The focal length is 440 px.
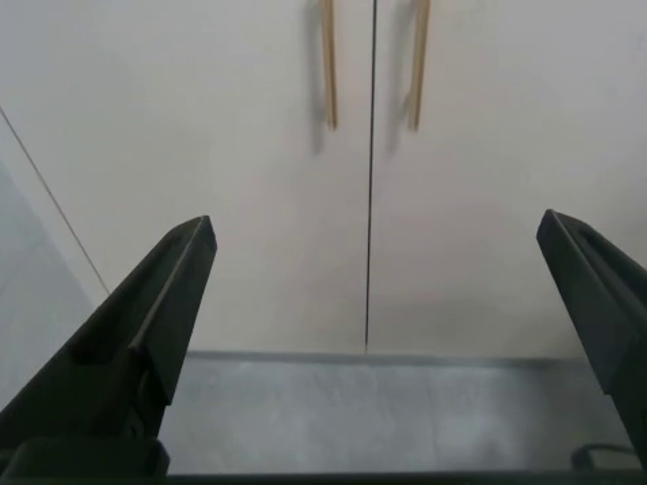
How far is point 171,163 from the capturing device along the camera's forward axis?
49.8cm

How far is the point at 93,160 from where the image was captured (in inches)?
19.89

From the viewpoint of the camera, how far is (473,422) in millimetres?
734

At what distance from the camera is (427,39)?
376mm

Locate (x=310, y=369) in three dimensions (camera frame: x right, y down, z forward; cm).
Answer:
(-2.4, 23.6, 81.9)

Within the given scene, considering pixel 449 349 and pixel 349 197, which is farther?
pixel 449 349

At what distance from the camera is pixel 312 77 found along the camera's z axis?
42.2 cm

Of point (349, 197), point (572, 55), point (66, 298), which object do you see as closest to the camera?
point (572, 55)

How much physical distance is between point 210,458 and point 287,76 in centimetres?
60.6

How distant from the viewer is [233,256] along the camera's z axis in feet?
1.922

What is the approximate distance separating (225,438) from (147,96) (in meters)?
0.555

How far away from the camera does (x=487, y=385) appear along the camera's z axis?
77.5 cm

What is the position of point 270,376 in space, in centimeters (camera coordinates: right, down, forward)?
(-9.8, 24.7, 81.5)

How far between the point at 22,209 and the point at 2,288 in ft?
0.333

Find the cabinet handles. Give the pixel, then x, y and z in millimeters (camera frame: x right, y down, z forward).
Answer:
(328, 68), at (4, -156, 397)

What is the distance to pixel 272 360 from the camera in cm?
83.0

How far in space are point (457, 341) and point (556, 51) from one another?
1.443ft

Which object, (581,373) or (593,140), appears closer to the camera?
(593,140)
